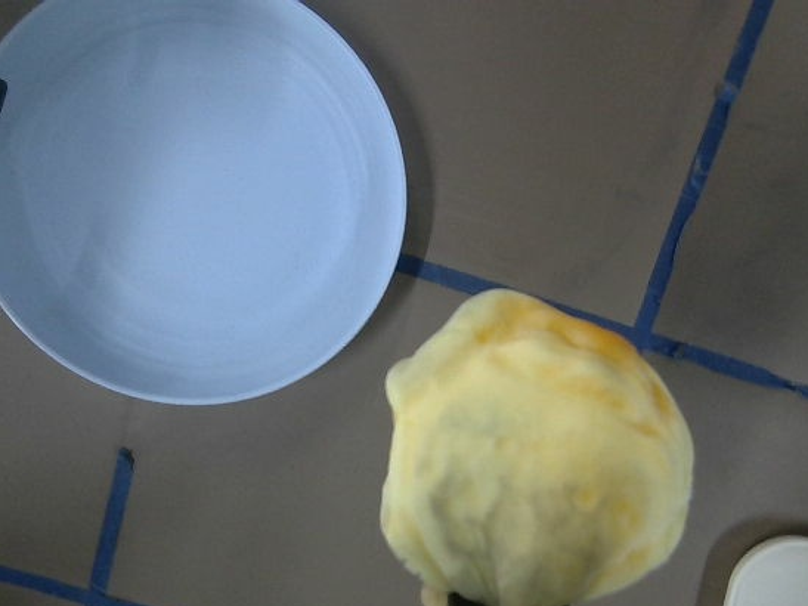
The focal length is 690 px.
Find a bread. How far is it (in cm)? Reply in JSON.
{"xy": [538, 442], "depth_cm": 15.2}
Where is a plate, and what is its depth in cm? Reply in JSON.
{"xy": [180, 192], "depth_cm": 34.9}
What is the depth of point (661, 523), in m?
0.149
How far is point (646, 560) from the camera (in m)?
0.149
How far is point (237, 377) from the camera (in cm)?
36.2
